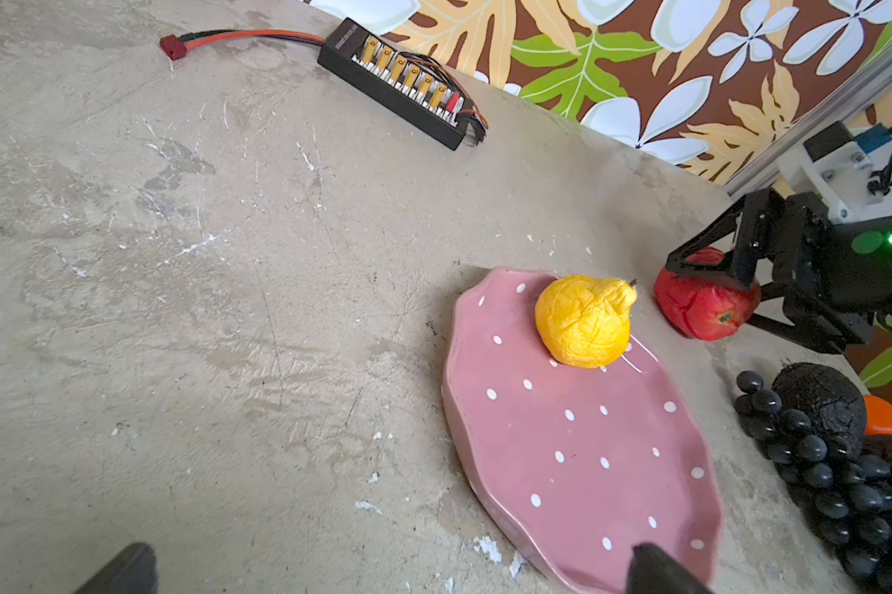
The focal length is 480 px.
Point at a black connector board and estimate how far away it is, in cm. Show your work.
Location: (359, 55)
Edges: (329, 36), (467, 126)
Size in pixels = sqrt((467 - 329)^2 + (126 - 36)^2) = 165 px
Real size: about 13.8 cm
Depth = focal length * real size / size in pixels = 480 * 13.8 / 165 = 40.1 cm
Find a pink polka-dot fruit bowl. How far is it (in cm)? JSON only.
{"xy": [581, 448], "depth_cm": 28.1}
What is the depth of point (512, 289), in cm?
32.4
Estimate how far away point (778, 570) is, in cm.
31.9
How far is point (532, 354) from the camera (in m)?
0.307
